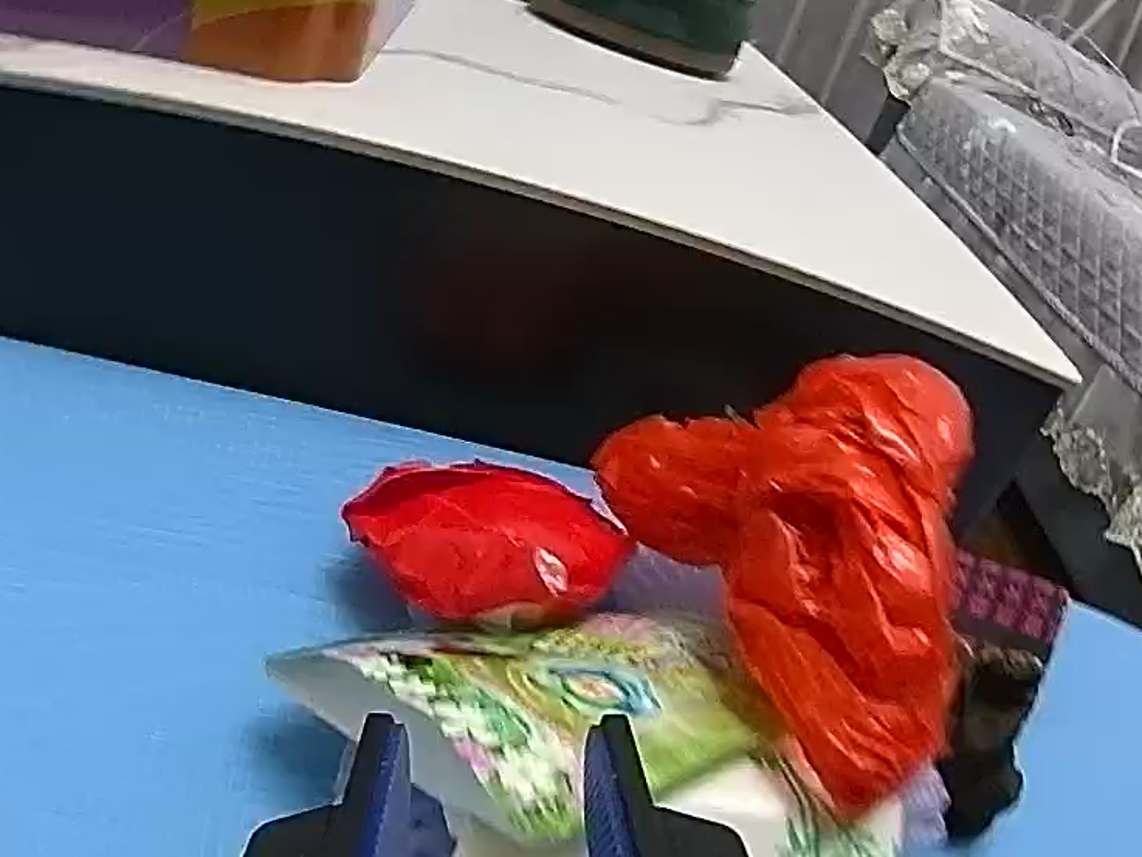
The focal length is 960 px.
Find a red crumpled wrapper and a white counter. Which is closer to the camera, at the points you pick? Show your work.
Red crumpled wrapper: at (482, 540), depth ≈ 24.0 cm
White counter: at (499, 99), depth ≈ 34.9 cm
Depths: 24.0 < 34.9
Answer: red crumpled wrapper
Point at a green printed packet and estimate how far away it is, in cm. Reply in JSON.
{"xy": [544, 704], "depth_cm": 17.5}
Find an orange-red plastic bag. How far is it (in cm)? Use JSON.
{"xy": [826, 532], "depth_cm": 19.6}
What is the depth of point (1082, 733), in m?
0.315
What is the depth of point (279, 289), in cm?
29.9
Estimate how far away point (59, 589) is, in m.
0.235
